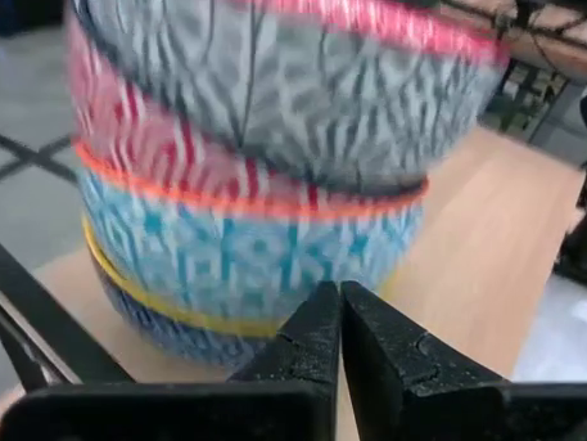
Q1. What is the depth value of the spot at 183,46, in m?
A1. Somewhere near 0.081 m.

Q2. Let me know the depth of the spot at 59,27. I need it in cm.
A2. 299.5 cm from the camera.

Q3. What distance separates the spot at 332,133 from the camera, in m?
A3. Somewhere near 0.091 m.

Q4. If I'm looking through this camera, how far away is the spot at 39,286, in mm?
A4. It's 156 mm away.

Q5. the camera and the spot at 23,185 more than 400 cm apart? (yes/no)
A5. No.

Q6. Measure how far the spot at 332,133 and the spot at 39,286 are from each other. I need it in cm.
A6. Looks like 13.0 cm.

